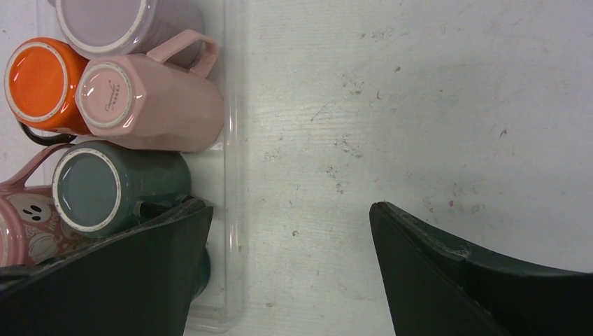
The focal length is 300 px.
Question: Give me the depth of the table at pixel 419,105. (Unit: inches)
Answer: 10.8 in

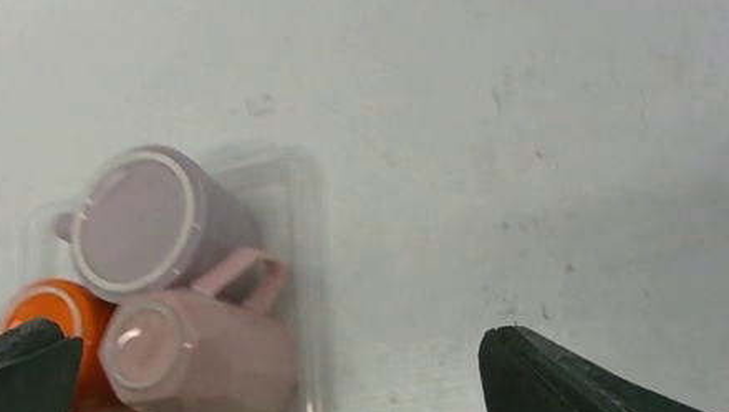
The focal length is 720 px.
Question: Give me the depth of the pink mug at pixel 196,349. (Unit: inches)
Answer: 14.3 in

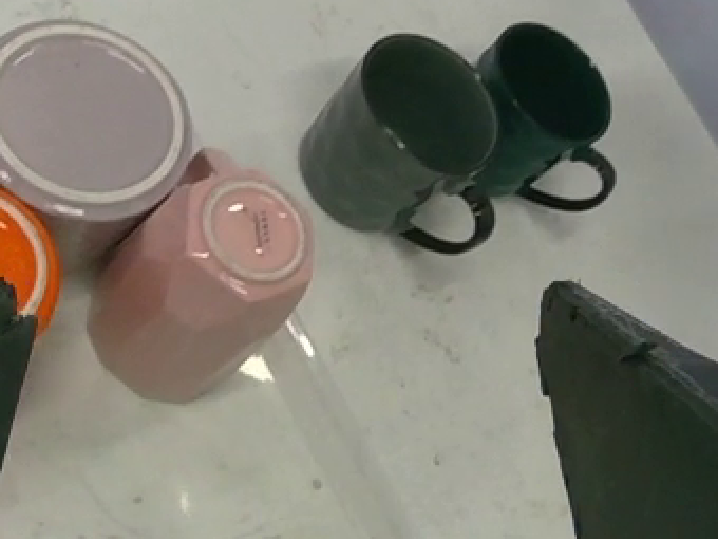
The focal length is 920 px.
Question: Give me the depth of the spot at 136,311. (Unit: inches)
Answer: 15.7 in

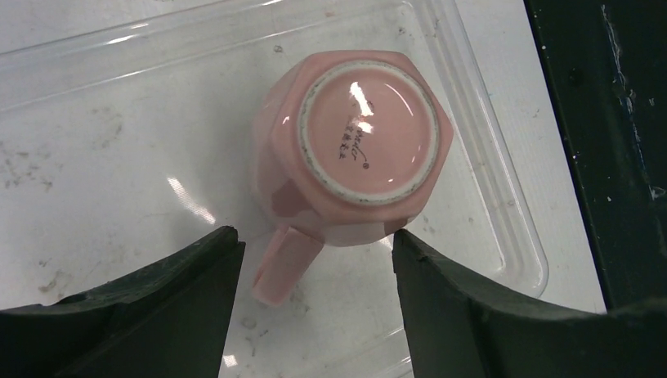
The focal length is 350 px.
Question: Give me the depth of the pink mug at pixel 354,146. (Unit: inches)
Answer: 4.4 in

